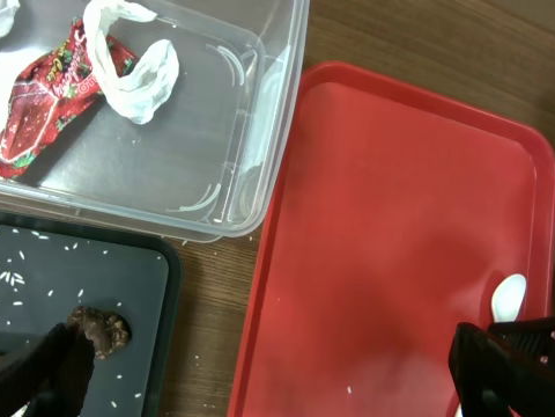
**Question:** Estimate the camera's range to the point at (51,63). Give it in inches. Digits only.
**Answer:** 10.6

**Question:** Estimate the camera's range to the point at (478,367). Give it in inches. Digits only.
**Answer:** 3.3

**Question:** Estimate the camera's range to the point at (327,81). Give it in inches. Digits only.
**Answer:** 13.7

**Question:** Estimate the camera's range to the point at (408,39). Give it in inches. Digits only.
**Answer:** 15.1

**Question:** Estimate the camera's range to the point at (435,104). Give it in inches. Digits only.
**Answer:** 14.6

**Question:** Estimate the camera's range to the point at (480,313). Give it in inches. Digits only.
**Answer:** 14.4

